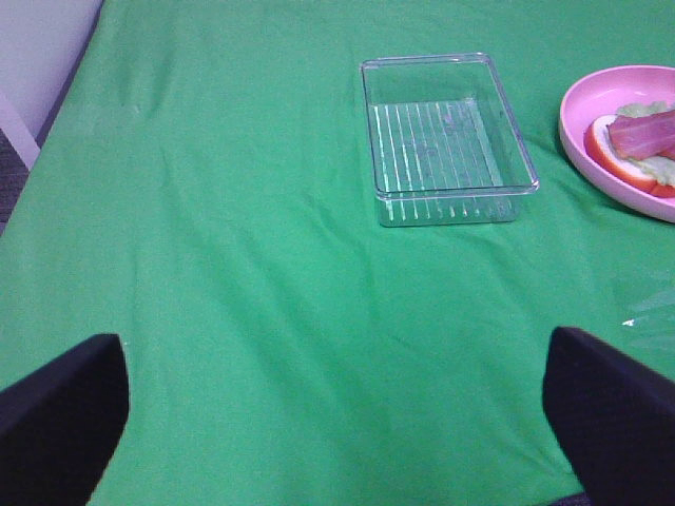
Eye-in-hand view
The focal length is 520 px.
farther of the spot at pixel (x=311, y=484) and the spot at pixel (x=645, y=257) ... the spot at pixel (x=645, y=257)
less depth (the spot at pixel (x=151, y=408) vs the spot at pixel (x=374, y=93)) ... the spot at pixel (x=151, y=408)
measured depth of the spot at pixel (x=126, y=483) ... 33.4 centimeters
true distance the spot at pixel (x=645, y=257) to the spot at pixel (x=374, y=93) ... 30.3 centimeters
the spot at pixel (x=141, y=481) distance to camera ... 33.4 centimeters
